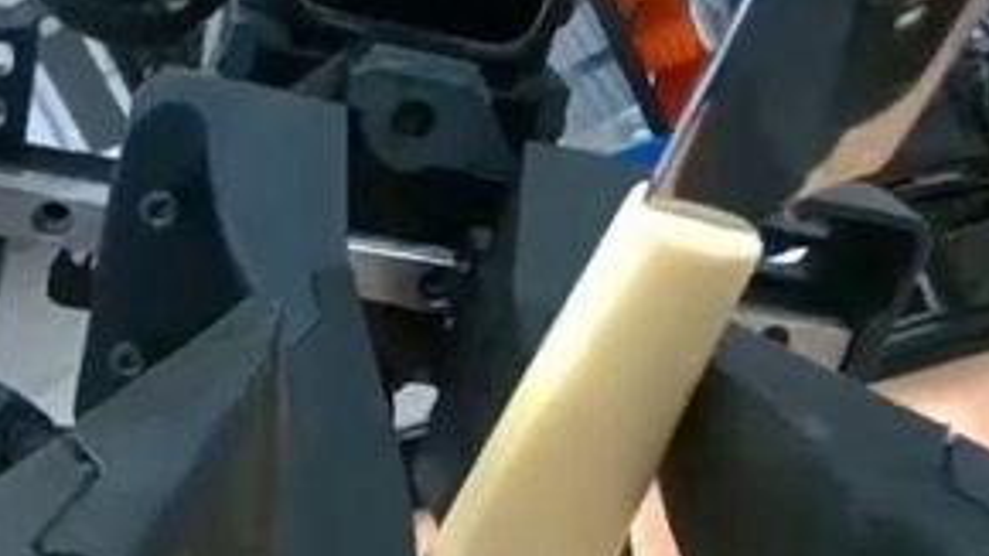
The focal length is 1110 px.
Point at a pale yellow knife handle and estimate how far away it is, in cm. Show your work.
Position in the image: (526, 550)
Edges: (478, 459), (623, 543)
Apparent size = √((623 - 478)² + (543 - 459)²) = 168 px
Physical size ≈ 1.5 cm
Distance from the camera = focal length · physical size / apparent size = 1110 · 1.5 / 168 = 9.9 cm
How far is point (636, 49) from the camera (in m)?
2.542
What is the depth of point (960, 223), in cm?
54.8
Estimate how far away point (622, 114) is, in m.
2.653
